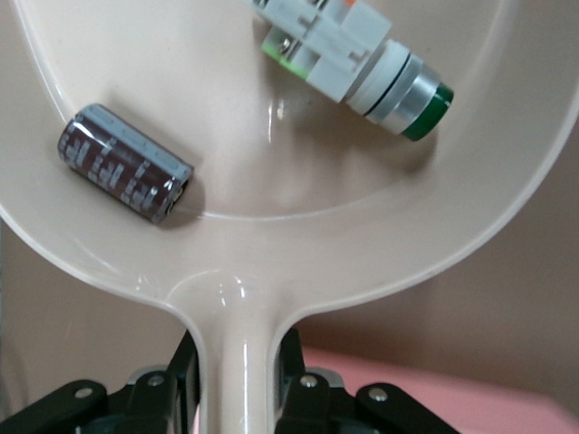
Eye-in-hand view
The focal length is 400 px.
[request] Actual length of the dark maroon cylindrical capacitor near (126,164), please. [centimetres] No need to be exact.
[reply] around 6 cm
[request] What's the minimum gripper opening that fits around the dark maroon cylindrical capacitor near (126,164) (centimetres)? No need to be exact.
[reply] around 3 cm
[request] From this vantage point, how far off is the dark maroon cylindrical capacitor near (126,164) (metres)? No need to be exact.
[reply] around 0.17 m
